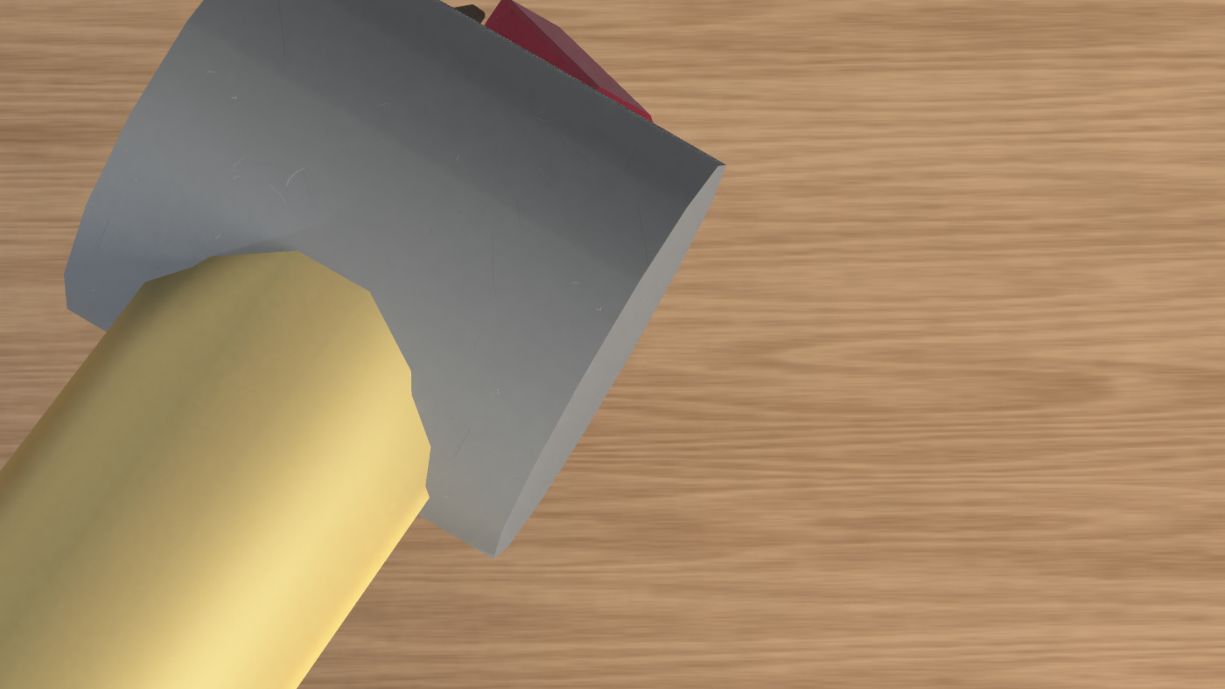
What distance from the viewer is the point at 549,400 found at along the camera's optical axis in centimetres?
63.1

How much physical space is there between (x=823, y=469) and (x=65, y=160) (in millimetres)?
461

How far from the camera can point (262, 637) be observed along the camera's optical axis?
0.618 metres

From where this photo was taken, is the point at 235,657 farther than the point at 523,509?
No

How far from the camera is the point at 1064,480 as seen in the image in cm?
199.1

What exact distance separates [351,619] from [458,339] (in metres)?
1.359

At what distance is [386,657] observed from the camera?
197.5cm

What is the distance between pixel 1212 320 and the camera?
200.4 centimetres

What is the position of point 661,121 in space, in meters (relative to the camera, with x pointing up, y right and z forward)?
(0.126, 0.028, 2.018)

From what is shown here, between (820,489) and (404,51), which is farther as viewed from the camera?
(820,489)

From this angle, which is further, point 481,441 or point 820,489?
point 820,489

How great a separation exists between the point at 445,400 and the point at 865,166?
1395 mm

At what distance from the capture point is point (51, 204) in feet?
6.594

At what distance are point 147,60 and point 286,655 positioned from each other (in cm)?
142.9

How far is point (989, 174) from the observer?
201.5 centimetres

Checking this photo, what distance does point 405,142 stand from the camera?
0.635 metres

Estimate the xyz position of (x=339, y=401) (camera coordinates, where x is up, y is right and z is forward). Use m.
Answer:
(-0.010, -0.048, 0.628)

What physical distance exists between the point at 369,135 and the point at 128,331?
56 mm

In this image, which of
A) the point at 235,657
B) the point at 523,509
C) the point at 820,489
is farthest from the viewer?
the point at 820,489

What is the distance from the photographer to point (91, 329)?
2.000m

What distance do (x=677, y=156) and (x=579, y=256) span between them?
3.5 centimetres

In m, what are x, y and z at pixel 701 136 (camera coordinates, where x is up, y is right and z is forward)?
(0.117, 0.050, 2.017)

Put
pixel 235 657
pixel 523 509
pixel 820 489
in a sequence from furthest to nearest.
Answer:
pixel 820 489
pixel 523 509
pixel 235 657
